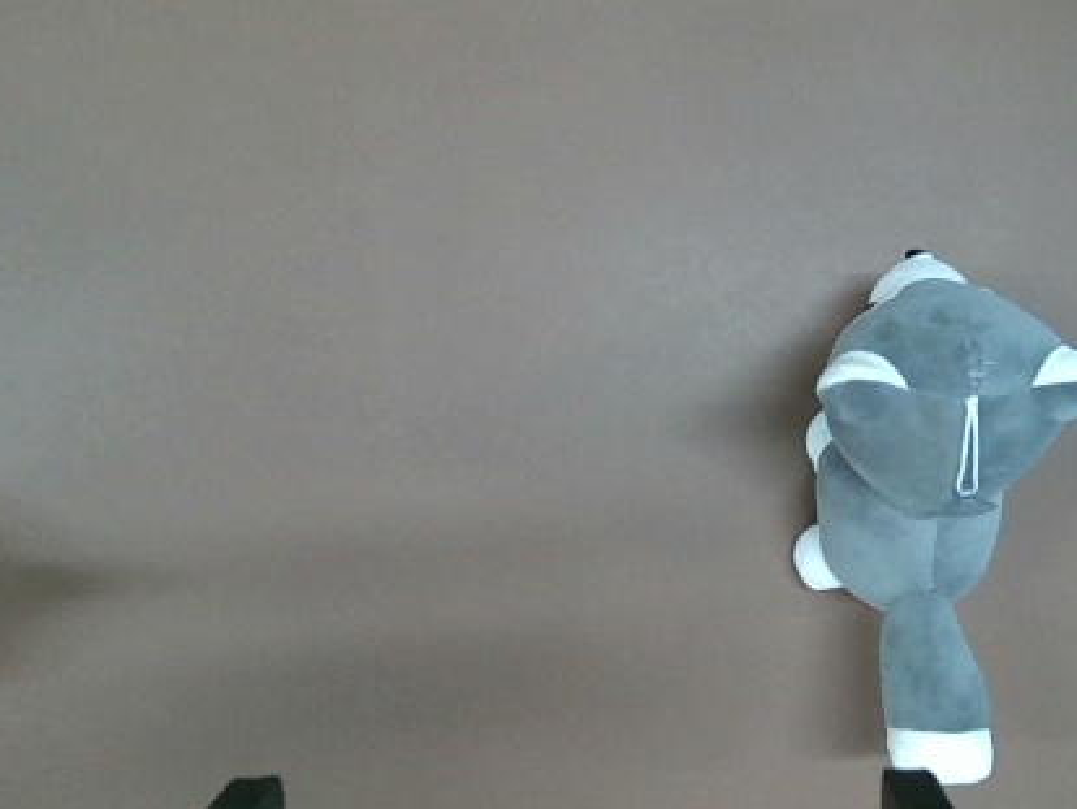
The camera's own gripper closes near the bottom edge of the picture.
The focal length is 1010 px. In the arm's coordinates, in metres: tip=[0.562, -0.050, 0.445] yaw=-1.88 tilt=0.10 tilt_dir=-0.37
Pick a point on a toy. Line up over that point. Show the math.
Toy: pixel (948, 388)
Where the gripper would land: (623, 507)
Gap right in the image ~ 0.152 m
Gap up in the image ~ 0.067 m
Image right, in the arm's axes = (cos(yaw), sin(yaw)) = (cos(-1.88), sin(-1.88)) = (-0.304, -0.953)
Image up, in the arm's axes = (-sin(yaw), cos(yaw)) = (0.953, -0.304)
Move = gap right * image right + gap up * image up = 0.152 * (-0.304, -0.953) + 0.067 * (0.953, -0.304) = (0.018, -0.165) m
New position = tip + move = (0.562, -0.050) + (0.018, -0.165) = (0.580, -0.215) m
Length of the move = sqrt(0.018**2 + (-0.165)**2) = 0.166 m
Lined up before moving (within 0.02 m)? 0.166 >= 0.02, so no
